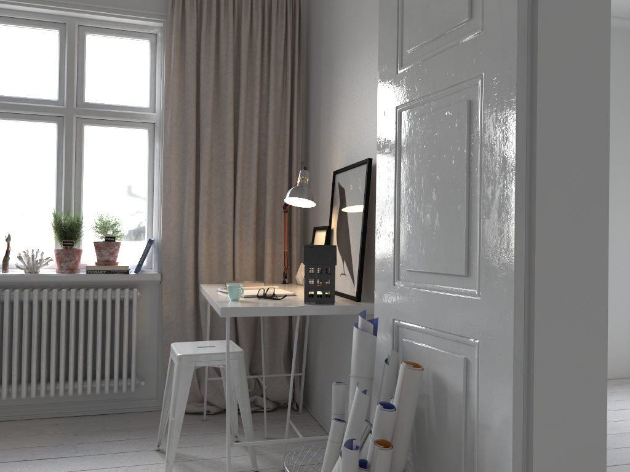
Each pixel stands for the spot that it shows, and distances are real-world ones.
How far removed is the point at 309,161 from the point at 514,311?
88.6 inches

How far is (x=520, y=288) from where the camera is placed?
1360 mm

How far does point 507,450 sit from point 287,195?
1696 mm

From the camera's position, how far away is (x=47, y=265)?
312cm

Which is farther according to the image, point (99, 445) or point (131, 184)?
point (131, 184)

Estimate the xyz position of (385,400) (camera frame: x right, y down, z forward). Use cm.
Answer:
(23, 54, 176)

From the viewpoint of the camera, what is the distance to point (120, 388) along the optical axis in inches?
125

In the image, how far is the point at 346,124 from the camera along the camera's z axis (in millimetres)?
2780

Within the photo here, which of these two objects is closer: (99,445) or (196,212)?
(99,445)

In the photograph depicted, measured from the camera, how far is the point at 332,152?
2990 millimetres

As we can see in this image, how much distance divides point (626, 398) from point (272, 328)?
2453 millimetres

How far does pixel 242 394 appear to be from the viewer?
2.44 meters

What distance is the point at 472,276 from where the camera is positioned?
4.93 feet

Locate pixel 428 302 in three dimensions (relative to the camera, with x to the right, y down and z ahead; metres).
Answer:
(0.35, 0.21, 1.67)

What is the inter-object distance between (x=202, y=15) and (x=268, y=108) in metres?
0.67

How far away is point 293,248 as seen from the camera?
336 centimetres

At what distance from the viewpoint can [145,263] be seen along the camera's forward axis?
3383 millimetres

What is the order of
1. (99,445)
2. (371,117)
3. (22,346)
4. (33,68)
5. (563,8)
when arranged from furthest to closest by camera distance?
(33,68), (22,346), (99,445), (371,117), (563,8)

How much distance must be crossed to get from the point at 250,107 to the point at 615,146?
288 cm

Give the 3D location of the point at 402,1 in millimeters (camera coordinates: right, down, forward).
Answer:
(293, -785, 1839)

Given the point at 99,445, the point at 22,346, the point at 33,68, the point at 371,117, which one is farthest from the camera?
the point at 33,68

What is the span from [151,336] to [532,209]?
8.37 feet
